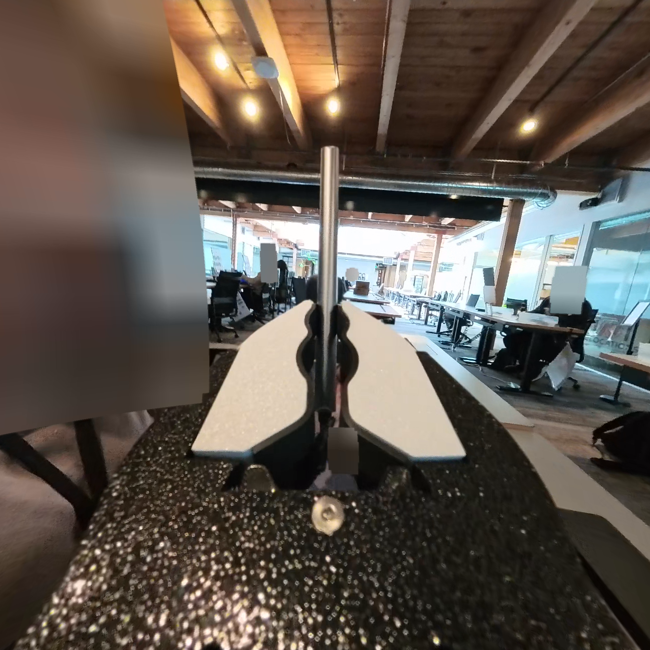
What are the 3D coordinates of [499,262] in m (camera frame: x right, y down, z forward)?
(3.134, -1.128, 4.897)

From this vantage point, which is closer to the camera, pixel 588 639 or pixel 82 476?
pixel 588 639

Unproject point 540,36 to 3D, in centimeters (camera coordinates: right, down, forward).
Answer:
(181.0, -243.1, 229.5)

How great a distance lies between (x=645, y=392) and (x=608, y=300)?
4.990 feet

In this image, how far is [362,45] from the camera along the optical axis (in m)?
2.855

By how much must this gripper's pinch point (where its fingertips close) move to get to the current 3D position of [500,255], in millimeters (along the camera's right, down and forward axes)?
(3159, -1245, 4774)

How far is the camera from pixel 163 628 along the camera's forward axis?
1.49 inches

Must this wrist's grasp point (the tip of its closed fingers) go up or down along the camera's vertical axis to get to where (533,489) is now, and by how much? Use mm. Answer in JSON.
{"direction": "down", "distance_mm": 44}

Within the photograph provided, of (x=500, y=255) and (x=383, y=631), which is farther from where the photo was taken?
(x=500, y=255)

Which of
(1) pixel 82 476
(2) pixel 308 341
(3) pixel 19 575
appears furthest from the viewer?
(1) pixel 82 476

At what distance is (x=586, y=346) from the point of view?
15.189ft

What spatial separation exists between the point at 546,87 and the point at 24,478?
16.355 feet

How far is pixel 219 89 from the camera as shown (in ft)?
12.376

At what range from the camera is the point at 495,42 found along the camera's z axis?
2670mm

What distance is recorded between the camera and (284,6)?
252.6 centimetres

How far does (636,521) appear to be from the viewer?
448 mm

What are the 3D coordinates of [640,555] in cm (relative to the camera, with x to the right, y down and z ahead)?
(44.7, 32.7, 38.6)

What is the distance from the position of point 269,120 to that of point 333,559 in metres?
5.435

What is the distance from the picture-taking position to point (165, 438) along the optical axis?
66 millimetres

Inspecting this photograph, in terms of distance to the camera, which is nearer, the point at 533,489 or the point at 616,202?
the point at 533,489

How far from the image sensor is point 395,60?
8.269 feet

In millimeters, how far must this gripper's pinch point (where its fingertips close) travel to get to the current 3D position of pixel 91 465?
287

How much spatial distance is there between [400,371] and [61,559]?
33.5 centimetres

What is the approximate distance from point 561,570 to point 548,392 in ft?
13.321

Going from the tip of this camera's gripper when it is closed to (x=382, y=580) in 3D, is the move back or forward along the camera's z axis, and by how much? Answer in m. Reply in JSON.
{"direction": "back", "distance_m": 0.102}

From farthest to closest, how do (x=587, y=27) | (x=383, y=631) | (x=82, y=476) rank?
(x=587, y=27), (x=82, y=476), (x=383, y=631)

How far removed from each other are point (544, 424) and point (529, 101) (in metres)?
3.860
